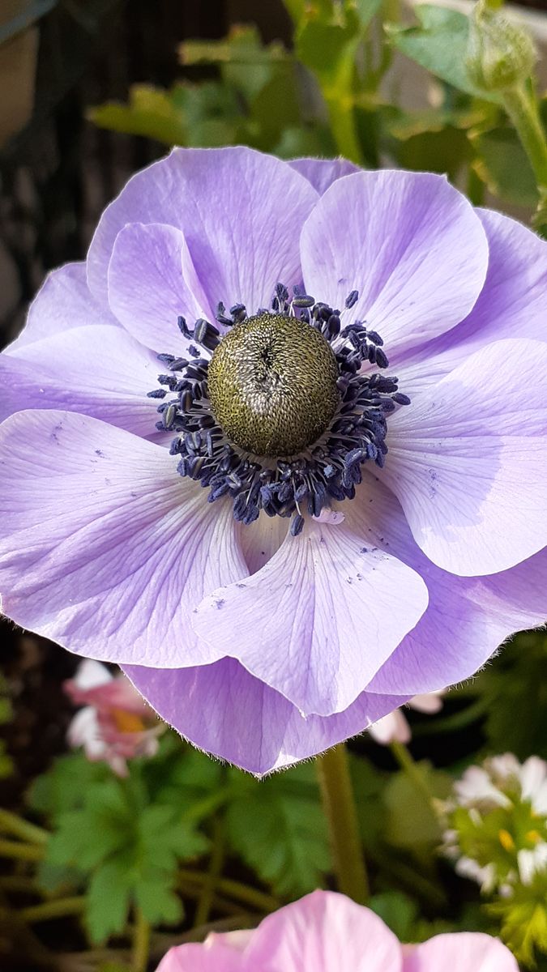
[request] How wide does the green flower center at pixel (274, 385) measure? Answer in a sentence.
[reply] The width across the green flower center at pixel (274, 385) works out to 17 mm.
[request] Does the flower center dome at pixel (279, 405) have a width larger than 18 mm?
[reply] Yes.
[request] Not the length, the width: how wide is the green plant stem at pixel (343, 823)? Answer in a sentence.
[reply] Side to side, the width of the green plant stem at pixel (343, 823) is about 4 mm.
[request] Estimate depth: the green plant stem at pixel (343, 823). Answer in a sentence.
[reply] Seen from the camera, the green plant stem at pixel (343, 823) lies at a depth of 221 mm.
